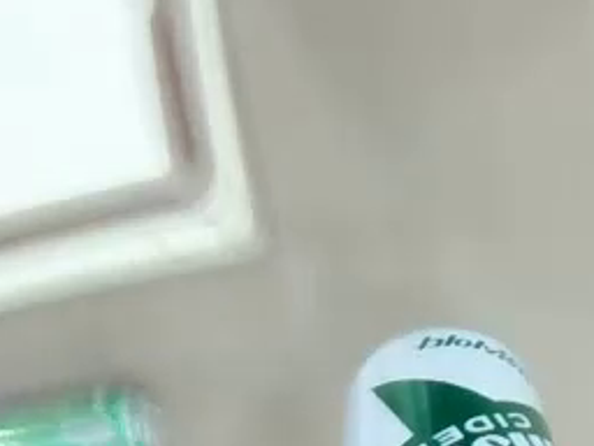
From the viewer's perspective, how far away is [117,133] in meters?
0.530

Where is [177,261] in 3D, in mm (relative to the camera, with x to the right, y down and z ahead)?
(-75, 22, 521)

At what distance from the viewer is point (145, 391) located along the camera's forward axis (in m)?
0.515

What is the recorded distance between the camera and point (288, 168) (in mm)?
524

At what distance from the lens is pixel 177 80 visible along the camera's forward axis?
1.744ft

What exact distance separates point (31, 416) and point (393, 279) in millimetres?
242

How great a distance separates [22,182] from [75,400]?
0.470ft

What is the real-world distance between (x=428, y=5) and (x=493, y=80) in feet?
0.211

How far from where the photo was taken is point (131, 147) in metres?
0.529

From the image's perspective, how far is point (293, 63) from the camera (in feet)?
1.738

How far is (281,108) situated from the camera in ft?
1.730

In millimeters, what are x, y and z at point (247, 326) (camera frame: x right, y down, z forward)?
(-32, 63, 516)

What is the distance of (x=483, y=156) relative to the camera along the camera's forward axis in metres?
0.521

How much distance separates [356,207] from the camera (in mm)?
521

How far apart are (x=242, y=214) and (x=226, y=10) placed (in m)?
0.133

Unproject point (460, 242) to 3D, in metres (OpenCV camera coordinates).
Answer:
(0.101, 0.011, 0.517)

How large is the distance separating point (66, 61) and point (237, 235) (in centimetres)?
16.4

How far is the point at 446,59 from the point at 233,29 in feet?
0.449
